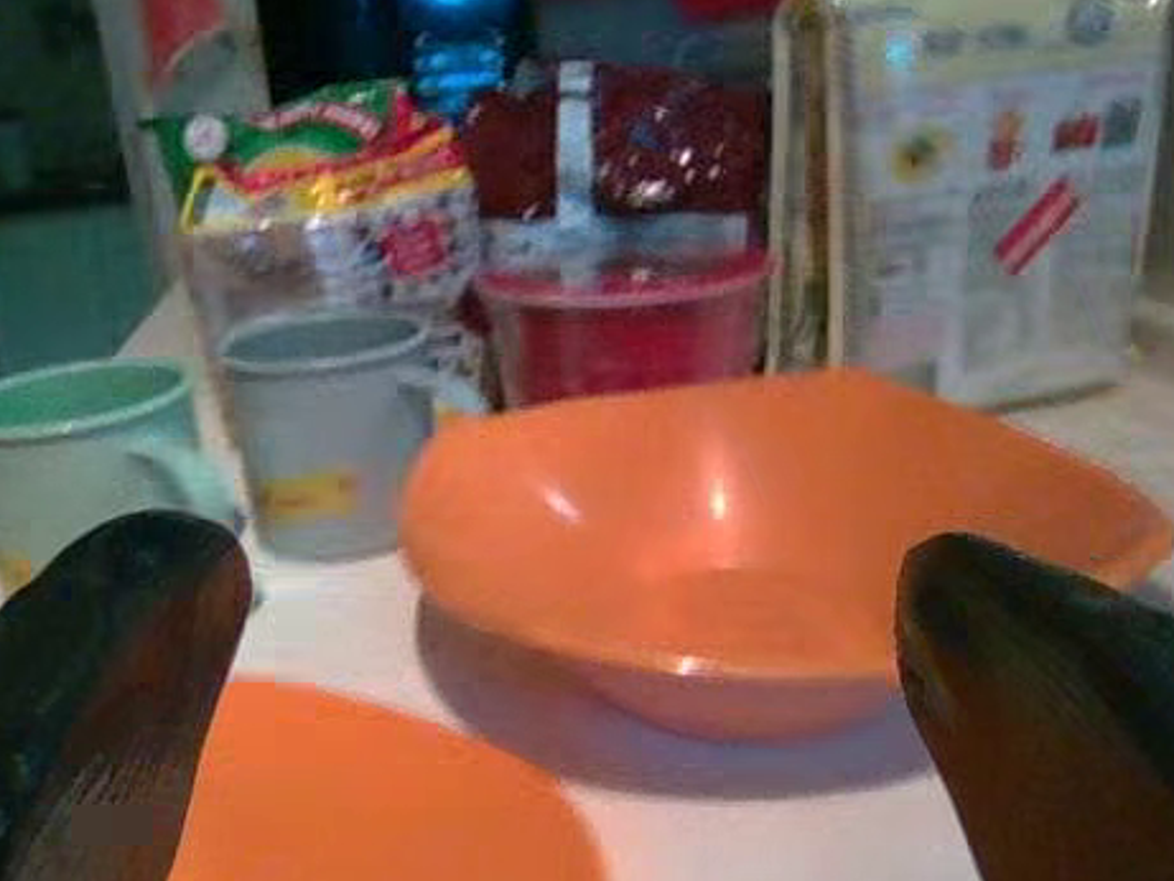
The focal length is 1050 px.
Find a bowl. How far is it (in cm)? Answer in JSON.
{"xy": [760, 530], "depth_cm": 34.4}
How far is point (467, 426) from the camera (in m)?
0.34
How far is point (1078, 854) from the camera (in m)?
0.07
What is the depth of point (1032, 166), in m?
0.43
